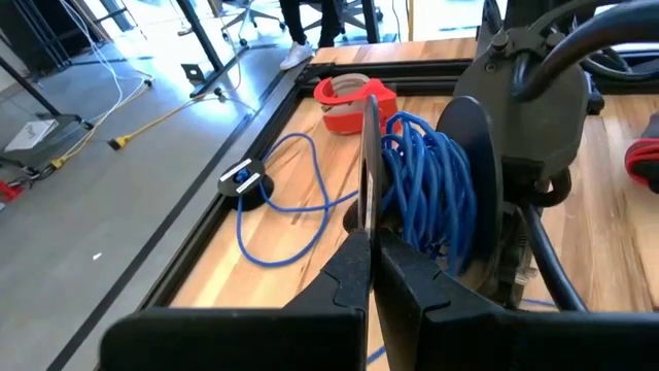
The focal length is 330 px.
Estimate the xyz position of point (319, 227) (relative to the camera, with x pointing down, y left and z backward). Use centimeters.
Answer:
(4.6, 1.5, -40.2)

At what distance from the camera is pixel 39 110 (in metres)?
3.13

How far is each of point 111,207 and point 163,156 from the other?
47.9cm

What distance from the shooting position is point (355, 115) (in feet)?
1.53

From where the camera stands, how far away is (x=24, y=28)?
3434 millimetres

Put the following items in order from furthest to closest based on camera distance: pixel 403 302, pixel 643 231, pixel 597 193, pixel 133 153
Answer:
pixel 133 153 → pixel 597 193 → pixel 643 231 → pixel 403 302

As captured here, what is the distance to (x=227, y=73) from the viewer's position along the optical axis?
9.984 ft

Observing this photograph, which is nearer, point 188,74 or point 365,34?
point 365,34

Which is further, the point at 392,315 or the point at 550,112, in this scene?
the point at 550,112

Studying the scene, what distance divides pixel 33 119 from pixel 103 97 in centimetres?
59.4

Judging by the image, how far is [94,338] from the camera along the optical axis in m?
1.41

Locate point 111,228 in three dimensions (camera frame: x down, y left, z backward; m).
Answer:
(0.225, 1.264, -1.891)

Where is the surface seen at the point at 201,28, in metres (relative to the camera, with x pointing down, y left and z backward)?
(-1.382, 1.129, -2.849)

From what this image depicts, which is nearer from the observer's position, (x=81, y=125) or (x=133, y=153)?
(x=133, y=153)

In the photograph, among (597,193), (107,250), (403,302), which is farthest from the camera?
(107,250)

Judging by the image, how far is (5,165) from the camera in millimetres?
2705

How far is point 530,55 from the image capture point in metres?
0.17

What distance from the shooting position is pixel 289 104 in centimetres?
59.1

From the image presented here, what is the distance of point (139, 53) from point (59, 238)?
273.2 cm

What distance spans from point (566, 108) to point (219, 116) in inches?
103.04

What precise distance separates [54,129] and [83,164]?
61.8 centimetres

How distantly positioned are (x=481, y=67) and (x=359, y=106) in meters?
0.29

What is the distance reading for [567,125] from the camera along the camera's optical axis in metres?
0.15
